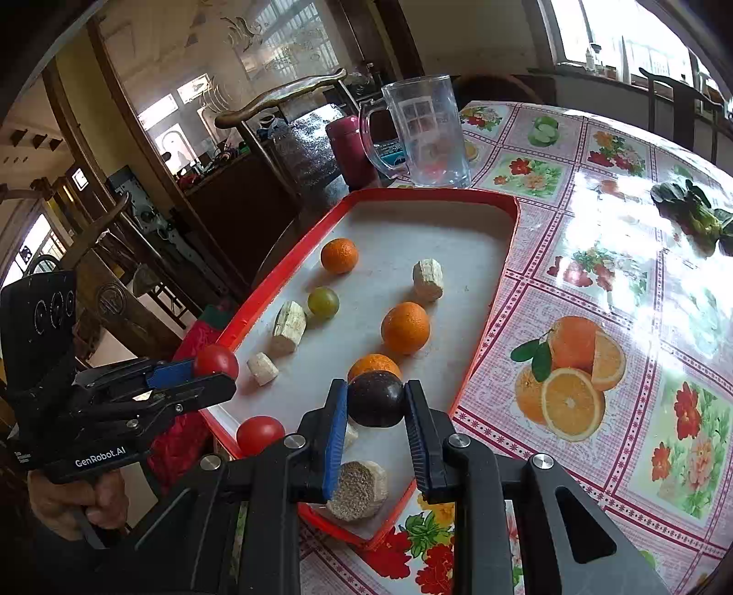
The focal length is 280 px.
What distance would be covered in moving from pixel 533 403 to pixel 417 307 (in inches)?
3.91

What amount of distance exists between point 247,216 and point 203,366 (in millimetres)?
1089

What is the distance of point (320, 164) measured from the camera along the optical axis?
669mm

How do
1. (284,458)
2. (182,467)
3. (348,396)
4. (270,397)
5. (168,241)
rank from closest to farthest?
(284,458)
(348,396)
(270,397)
(182,467)
(168,241)

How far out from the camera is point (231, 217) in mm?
1022

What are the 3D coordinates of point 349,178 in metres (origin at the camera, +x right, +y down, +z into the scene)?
(-0.045, -0.257, 0.486)

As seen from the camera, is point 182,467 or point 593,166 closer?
point 593,166

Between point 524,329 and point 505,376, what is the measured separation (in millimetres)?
40

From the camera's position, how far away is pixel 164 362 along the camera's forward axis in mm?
161

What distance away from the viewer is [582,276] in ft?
0.621

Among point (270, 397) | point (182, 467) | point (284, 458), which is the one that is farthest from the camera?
point (182, 467)

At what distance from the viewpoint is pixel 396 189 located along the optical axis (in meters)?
0.303

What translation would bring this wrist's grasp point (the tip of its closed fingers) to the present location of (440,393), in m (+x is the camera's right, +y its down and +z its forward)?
(0.041, 0.013, 0.042)

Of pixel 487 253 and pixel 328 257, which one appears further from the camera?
pixel 328 257

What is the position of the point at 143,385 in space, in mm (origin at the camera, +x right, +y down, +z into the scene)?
(-168, 52, 150)

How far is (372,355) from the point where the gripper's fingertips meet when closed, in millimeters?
46

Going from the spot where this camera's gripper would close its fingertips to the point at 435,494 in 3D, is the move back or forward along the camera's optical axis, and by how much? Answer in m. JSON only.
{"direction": "back", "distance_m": 0.063}

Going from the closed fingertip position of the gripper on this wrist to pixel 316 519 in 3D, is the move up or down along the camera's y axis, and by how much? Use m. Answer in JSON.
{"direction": "down", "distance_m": 0.070}

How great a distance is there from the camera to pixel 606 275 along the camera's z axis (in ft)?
0.591

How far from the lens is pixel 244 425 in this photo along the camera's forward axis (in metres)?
0.170

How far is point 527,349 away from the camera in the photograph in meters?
0.171

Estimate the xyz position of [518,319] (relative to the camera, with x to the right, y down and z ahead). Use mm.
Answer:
(106, 3, 188)

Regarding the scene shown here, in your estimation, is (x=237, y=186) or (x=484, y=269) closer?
(x=484, y=269)

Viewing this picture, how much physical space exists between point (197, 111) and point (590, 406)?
5.367 meters

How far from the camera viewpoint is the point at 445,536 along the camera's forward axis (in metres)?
0.116

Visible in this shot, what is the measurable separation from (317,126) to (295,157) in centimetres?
10.4

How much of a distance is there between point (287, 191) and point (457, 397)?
0.690m
